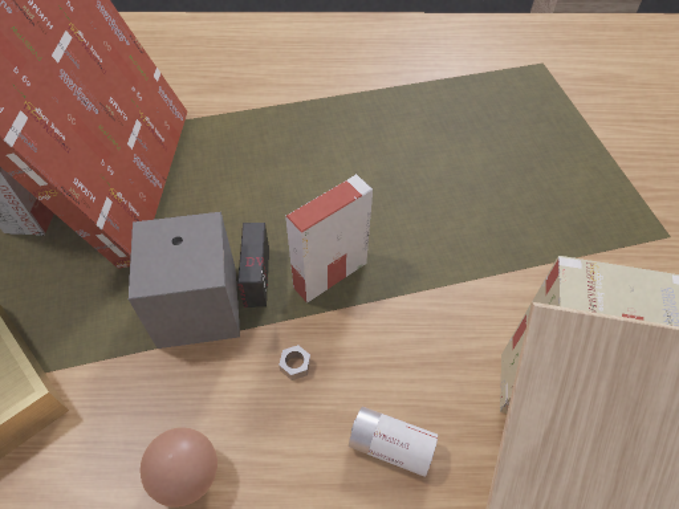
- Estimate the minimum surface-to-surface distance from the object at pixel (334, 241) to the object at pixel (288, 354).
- around 3.9 centimetres
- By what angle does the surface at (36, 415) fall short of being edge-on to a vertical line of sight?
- around 0°
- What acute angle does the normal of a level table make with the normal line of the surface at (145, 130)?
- around 71°
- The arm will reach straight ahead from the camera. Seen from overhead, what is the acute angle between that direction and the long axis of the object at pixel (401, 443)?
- around 70°
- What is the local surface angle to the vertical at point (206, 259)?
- around 90°
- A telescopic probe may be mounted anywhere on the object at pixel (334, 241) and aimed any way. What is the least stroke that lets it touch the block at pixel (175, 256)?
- around 4.2 centimetres
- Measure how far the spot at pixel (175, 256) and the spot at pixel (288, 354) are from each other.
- around 10.0 centimetres
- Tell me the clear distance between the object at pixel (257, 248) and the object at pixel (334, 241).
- around 2.0 centimetres
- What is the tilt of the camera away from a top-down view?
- around 35°
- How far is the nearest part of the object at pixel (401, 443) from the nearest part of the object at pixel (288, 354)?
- around 4.5 centimetres
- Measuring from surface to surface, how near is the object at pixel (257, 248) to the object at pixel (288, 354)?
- around 4.2 centimetres
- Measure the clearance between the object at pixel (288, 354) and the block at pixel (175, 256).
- around 3.5 centimetres
